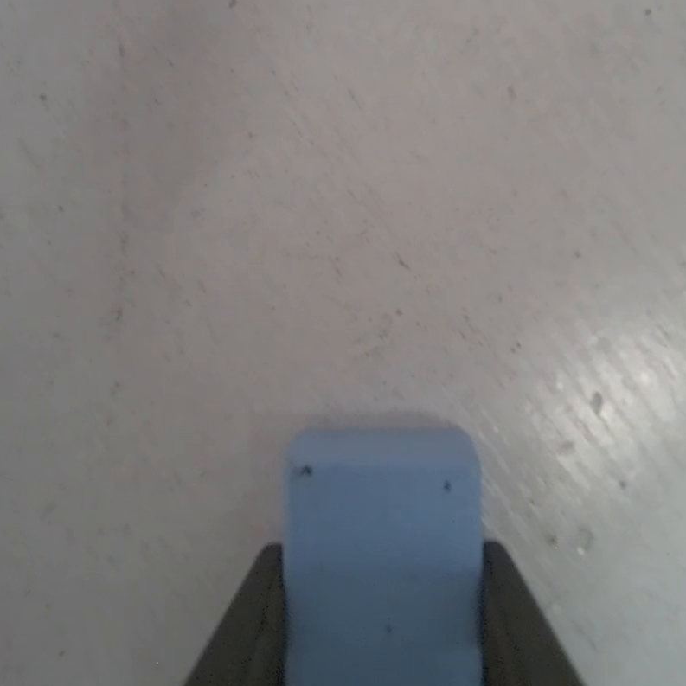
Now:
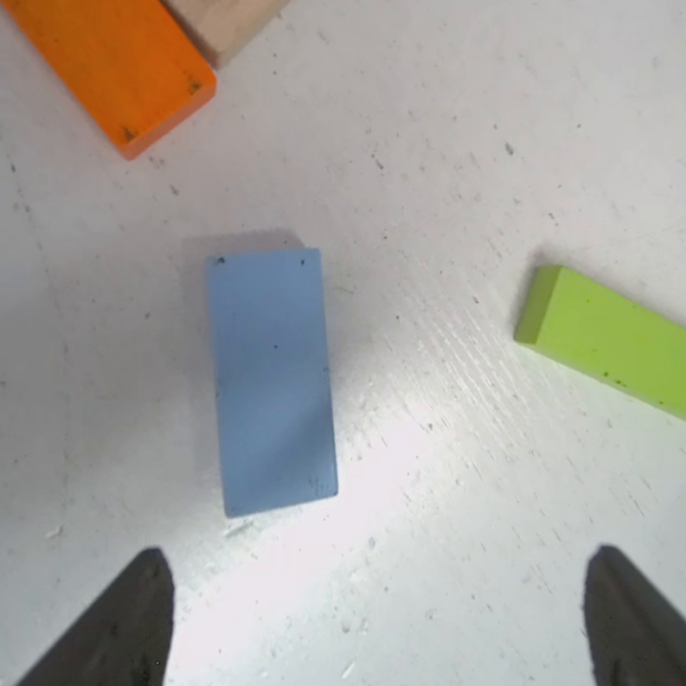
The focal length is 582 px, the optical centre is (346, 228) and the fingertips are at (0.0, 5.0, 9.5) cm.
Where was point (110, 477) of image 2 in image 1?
[183, 246]
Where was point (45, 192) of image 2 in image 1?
out of view
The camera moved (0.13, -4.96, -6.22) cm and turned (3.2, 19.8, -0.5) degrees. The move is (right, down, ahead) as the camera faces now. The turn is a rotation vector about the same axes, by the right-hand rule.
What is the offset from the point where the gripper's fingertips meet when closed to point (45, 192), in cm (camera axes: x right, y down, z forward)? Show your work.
In image 1: out of view, so can't triangulate
Depth by eye ≈ 13.9 cm
Right of the camera = (x - centre x) × depth / focal length = (45 - 346) × 13.9 / 582 = -7.2 cm
Down from the camera = (y - centre y) × depth / focal length = (192 - 228) × 13.9 / 582 = -0.9 cm
From the fingertips = (right, down, depth) - fingertips = (-7.2, -0.9, 13.9) - (0.0, 5.0, 9.5) = (-7.2, -5.9, 4.4) cm
Between the fingers? no
